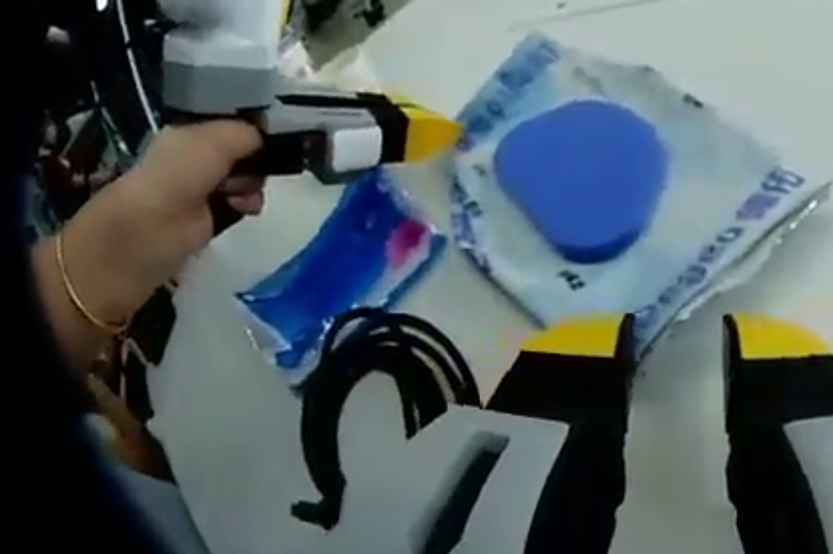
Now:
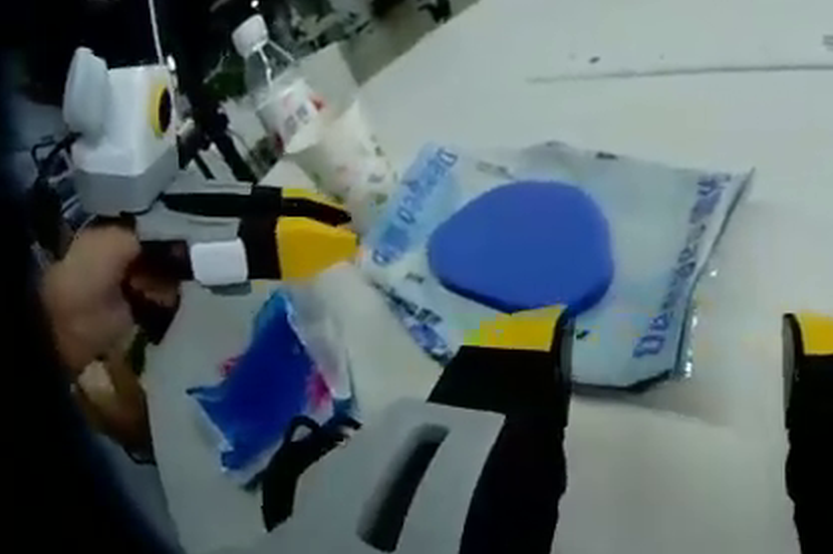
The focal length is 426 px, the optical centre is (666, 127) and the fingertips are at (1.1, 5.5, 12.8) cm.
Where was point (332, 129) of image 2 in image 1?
[344, 74]
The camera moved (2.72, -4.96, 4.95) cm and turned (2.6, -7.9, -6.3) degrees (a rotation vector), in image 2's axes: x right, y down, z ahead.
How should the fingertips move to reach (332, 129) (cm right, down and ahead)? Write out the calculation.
Match in image 1: (344, 74)
Lens distortion: too large to triangulate
Depth ≈ 19.9 cm
Right of the camera ≈ -20.2 cm
Down from the camera ≈ 0.1 cm
Offset = (right, down, depth) - fingertips = (-20.2, 0.1, 19.9) - (1.1, 5.5, 12.8) = (-21.3, -5.4, 7.1) cm
Between the fingers? no
